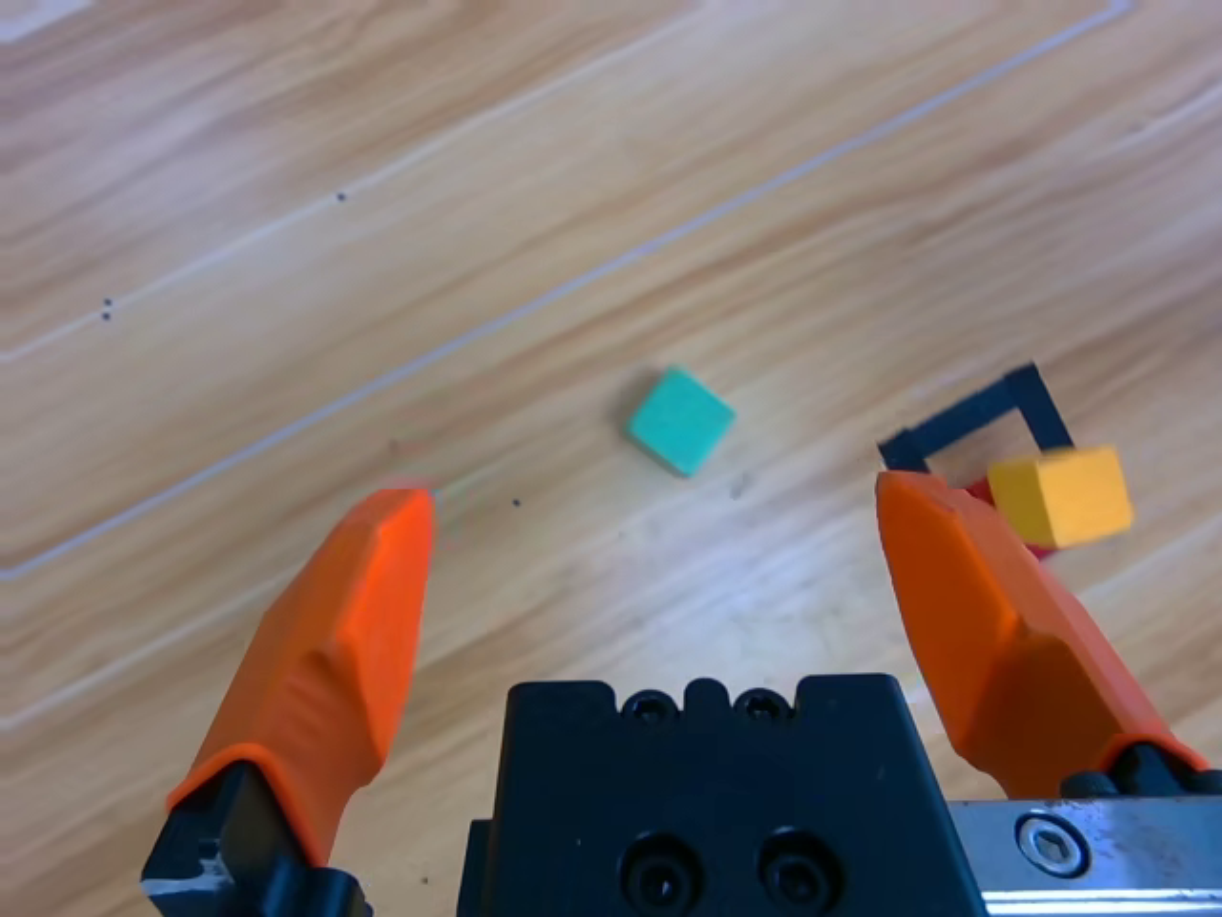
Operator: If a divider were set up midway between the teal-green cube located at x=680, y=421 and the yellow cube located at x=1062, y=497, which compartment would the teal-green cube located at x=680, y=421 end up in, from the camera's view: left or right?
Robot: left
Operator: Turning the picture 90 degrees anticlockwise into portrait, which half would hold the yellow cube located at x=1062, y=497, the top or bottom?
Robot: top
